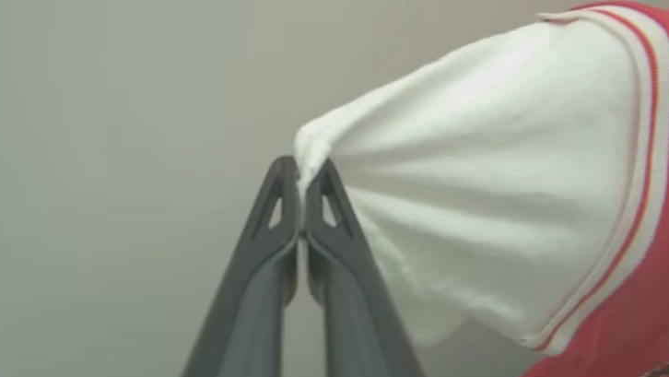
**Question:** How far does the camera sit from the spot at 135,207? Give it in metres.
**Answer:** 0.325 metres

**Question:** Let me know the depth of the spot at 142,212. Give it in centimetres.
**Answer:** 32.8 centimetres

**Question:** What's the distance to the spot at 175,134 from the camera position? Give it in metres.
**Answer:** 0.298 metres

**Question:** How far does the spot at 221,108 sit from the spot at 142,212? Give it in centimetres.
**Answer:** 10.5 centimetres

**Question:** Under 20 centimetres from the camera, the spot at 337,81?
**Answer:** nope

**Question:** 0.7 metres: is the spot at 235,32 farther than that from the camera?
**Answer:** nope

